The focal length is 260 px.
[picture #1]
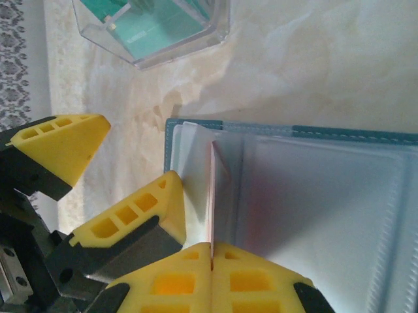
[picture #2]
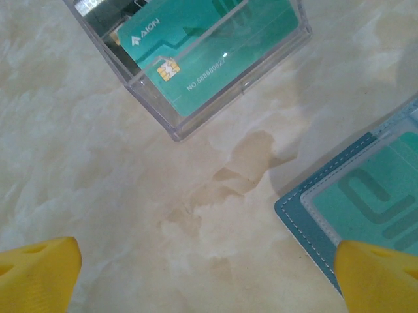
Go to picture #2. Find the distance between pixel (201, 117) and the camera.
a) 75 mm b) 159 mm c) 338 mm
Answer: b) 159 mm
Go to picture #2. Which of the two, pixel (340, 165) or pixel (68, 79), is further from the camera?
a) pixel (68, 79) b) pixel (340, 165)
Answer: a) pixel (68, 79)
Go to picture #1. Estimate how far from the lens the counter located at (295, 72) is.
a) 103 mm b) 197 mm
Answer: a) 103 mm
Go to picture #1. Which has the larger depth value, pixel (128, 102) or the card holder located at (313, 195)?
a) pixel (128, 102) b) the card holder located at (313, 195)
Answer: a) pixel (128, 102)
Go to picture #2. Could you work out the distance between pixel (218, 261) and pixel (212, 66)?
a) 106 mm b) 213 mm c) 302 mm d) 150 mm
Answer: a) 106 mm
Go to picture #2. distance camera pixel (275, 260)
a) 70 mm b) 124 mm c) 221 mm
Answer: b) 124 mm
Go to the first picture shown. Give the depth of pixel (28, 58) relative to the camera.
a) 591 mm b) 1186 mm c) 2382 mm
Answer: a) 591 mm
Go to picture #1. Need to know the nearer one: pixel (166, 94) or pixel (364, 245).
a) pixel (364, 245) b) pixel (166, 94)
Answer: a) pixel (364, 245)
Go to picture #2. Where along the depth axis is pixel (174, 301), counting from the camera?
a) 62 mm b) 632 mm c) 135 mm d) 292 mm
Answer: c) 135 mm
